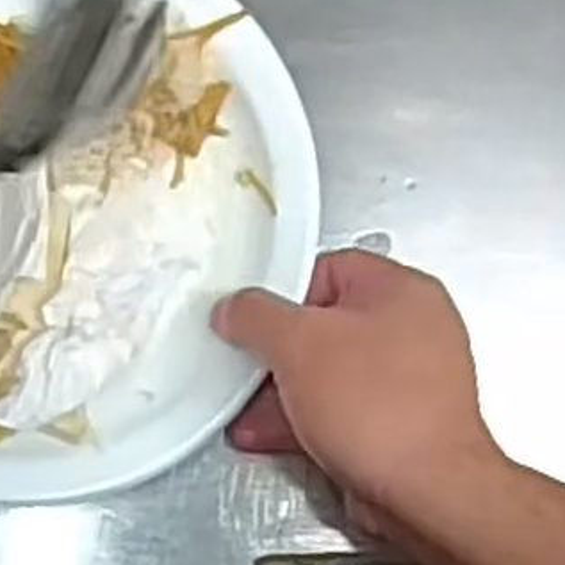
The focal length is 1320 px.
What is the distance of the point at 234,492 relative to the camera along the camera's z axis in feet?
1.784

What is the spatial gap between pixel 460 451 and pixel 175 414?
12.9 centimetres

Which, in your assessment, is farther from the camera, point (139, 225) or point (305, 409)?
point (139, 225)

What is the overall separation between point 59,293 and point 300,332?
10.2 centimetres

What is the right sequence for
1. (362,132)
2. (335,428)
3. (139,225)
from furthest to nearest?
(362,132) → (139,225) → (335,428)

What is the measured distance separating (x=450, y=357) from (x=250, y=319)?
0.073 meters

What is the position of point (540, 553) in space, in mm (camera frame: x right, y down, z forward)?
(80, 85, 419)

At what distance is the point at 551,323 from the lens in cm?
55.5

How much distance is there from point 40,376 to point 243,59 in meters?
0.150

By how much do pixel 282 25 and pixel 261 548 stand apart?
21.9cm

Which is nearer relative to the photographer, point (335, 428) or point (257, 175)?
point (335, 428)

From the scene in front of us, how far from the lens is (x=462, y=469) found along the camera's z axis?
0.434m

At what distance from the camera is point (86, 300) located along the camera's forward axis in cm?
50.1

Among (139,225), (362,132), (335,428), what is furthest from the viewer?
(362,132)

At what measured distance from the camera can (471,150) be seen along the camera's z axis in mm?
571

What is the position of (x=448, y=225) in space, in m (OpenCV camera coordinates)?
(0.068, -0.023, 0.563)

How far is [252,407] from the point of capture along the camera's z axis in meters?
0.523

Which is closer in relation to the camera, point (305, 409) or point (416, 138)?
point (305, 409)

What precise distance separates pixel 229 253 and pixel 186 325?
3.3 cm

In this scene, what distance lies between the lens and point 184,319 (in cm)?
52.5

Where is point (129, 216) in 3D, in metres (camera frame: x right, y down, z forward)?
(-0.060, -0.026, 0.520)

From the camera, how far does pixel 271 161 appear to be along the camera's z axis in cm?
52.7

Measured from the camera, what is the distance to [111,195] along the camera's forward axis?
1.730 feet
